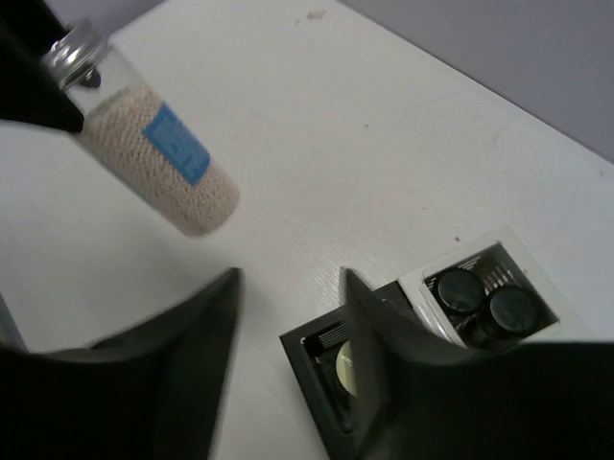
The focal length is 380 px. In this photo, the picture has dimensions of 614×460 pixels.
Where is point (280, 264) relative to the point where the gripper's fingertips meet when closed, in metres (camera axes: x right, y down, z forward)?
(-0.027, 0.020, 0.321)

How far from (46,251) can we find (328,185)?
1.327 feet

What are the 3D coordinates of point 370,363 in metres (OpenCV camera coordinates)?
(0.015, 0.030, 0.088)

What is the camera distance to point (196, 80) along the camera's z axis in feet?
2.061

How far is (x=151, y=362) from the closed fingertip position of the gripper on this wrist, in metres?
0.088

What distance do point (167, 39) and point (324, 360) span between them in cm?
65.3

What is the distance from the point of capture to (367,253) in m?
0.463

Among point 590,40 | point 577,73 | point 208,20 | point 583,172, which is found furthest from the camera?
point 208,20

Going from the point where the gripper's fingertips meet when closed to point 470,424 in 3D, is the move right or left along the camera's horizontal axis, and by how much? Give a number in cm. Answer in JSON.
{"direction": "right", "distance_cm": 2.6}

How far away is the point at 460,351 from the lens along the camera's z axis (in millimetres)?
76

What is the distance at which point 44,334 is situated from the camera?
46.9 centimetres

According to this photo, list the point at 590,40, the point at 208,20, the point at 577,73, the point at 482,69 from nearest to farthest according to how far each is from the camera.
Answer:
the point at 590,40 < the point at 577,73 < the point at 482,69 < the point at 208,20

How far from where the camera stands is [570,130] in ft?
1.605

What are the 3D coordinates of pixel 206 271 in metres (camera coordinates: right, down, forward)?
(-0.128, 0.046, 0.479)

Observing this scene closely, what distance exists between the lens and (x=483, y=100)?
0.539 m

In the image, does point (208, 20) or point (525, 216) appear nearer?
point (525, 216)

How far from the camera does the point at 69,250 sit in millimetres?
517

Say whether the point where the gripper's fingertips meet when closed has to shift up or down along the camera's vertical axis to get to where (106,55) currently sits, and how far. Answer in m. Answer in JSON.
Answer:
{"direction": "up", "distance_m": 0.123}

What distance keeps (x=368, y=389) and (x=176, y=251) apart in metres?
0.447

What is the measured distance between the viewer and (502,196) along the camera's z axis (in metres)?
0.473

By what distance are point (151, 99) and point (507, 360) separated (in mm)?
256

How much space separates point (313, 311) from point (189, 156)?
0.807 ft

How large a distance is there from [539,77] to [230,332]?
1.733 ft

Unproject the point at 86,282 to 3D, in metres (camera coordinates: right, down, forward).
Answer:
(-0.292, 0.062, 0.493)

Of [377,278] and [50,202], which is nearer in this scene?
[377,278]

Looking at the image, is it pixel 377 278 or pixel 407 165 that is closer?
pixel 377 278

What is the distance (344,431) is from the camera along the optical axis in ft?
0.887
